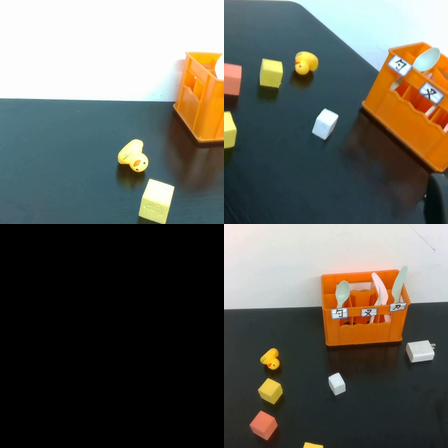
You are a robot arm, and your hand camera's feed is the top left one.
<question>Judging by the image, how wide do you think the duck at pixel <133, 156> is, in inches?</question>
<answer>1.7 in</answer>
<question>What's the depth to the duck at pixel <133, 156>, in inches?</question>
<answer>Roughly 17.4 in.</answer>
